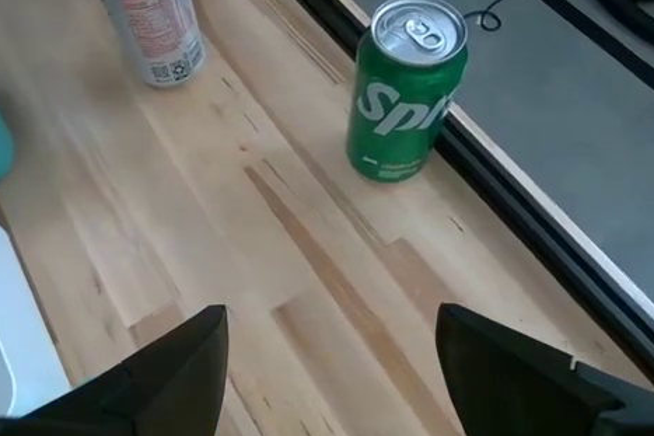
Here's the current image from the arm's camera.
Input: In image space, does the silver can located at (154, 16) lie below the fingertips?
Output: No
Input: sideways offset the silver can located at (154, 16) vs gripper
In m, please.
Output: Left 0.115 meters
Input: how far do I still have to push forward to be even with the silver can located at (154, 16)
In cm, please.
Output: 27.2 centimeters
